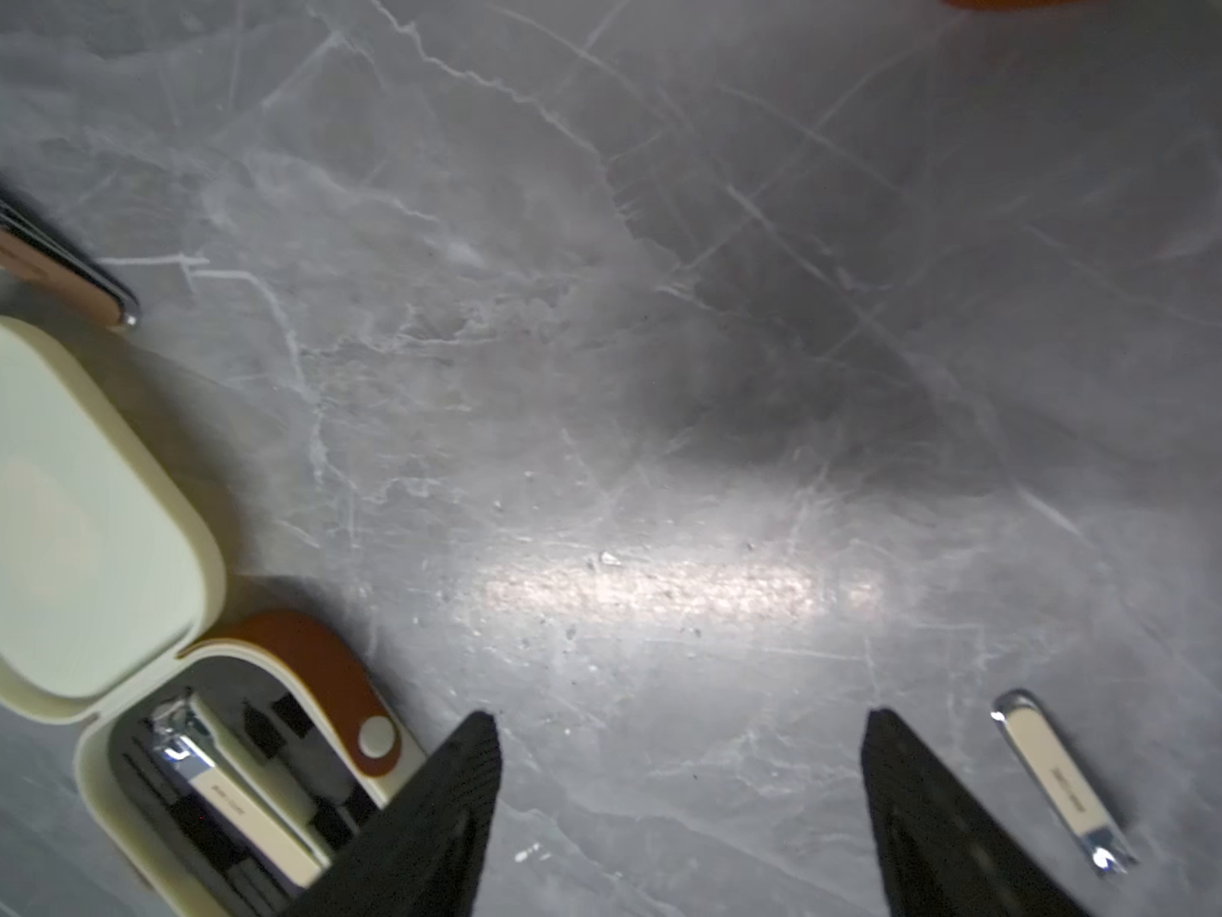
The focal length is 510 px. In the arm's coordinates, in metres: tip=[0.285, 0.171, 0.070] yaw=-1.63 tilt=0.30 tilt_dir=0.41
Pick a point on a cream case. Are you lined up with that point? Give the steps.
Cream case: pixel (65, 555)
Spot straight below the gripper: (686, 585)
Error right in the picture ≈ -0.221 m
Error up in the picture ≈ -0.003 m
Picture right, in the arm's axes = (cos(yaw), sin(yaw)) = (cos(-1.63), sin(-1.63)) = (-0.059, -0.998)
Picture up, in the arm's axes = (-sin(yaw), cos(yaw)) = (0.998, -0.059)
Move = error right × picture right + error up × picture up = -0.221 × (-0.059, -0.998) + (-0.003) × (0.998, -0.059) = (0.010, 0.221) m
New position = tip + move = (0.285, 0.171) + (0.010, 0.221) = (0.295, 0.392) m
Distance to move = √(0.010² + 0.221²) = 0.221 m
Lined up (within 0.02 m)? 0.221 ≥ 0.02, so no
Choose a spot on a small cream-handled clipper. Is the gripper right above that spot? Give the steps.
Small cream-handled clipper: pixel (1022, 720)
Spot straight below the gripper: (686, 585)
Error right in the picture ≈ 0.101 m
Error up in the picture ≈ -0.036 m
Picture right, in the arm's axes = (cos(yaw), sin(yaw)) = (cos(-1.63), sin(-1.63)) = (-0.059, -0.998)
Picture up, in the arm's axes = (-sin(yaw), cos(yaw)) = (0.998, -0.059)
Move = error right × picture right + error up × picture up = 0.101 × (-0.059, -0.998) + (-0.036) × (0.998, -0.059) = (-0.042, -0.099) m
New position = tip + move = (0.285, 0.171) + (-0.042, -0.099) = (0.243, 0.072) m
Distance to move = √((-0.042)² + (-0.099)²) = 0.108 m
Lined up (within 0.02 m)? 0.108 ≥ 0.02, so no
